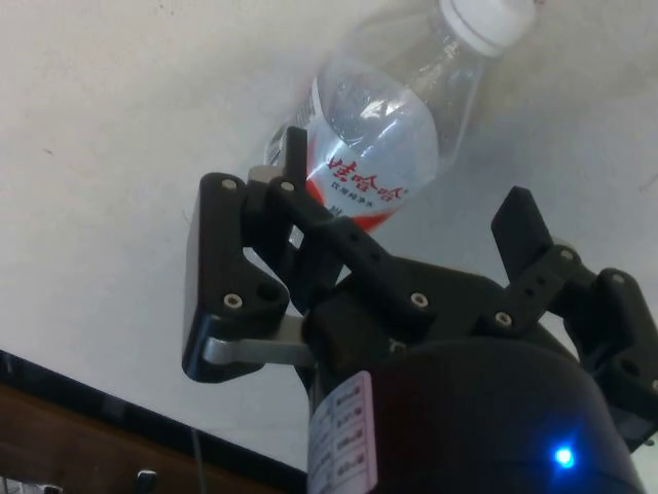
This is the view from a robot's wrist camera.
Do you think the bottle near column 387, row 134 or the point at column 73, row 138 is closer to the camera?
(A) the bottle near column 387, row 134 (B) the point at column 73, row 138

A

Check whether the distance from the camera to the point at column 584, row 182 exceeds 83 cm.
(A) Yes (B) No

B

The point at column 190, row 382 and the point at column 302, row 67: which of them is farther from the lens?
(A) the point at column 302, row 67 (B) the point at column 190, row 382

B

